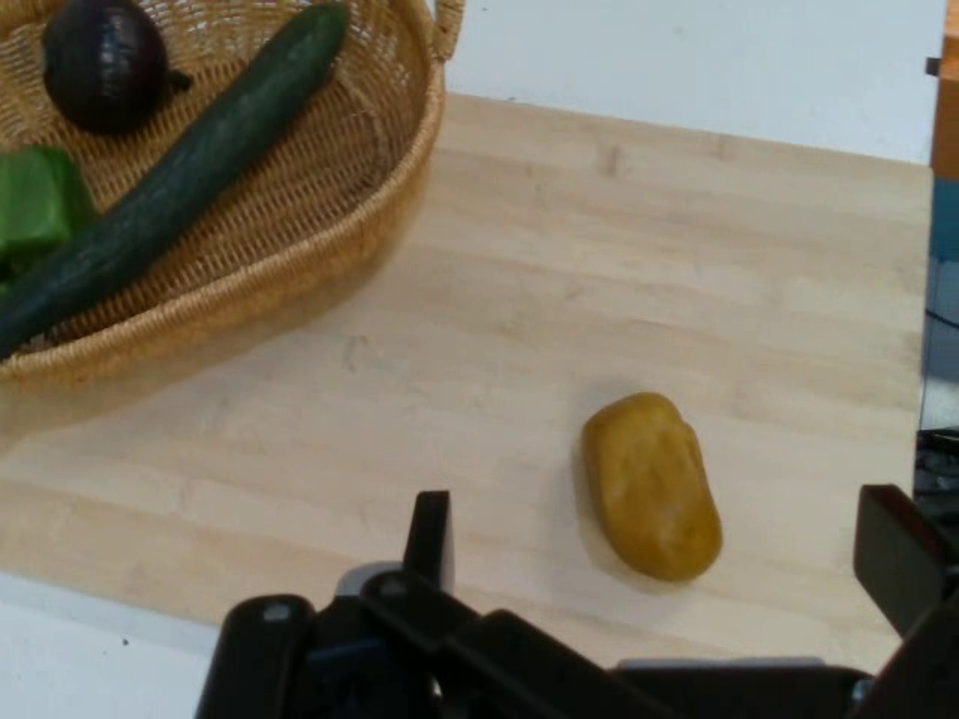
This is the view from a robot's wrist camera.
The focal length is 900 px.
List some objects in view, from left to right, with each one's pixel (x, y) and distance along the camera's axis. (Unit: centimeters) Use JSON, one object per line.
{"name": "green bell pepper", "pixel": [45, 199], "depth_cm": 48.9}
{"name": "dark purple eggplant", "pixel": [107, 66], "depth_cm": 52.8}
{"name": "green cucumber", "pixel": [253, 113], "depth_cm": 53.3}
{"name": "wicker basket", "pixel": [325, 199], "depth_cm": 55.6}
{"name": "wooden cutting board", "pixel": [552, 268], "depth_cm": 53.7}
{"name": "yellow potato", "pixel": [646, 472], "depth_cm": 42.9}

